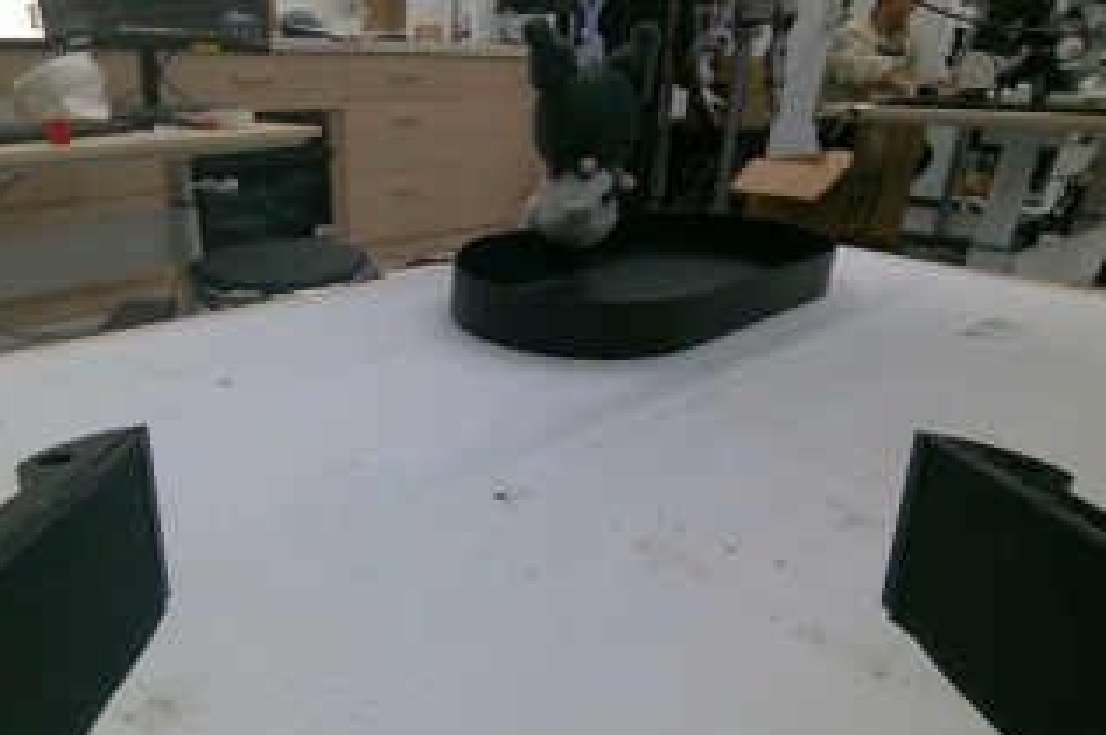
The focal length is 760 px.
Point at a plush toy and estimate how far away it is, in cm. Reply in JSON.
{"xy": [589, 96], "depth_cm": 44.6}
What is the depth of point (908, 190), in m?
2.32
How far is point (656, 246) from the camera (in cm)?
59.3
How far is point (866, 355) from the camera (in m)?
0.39
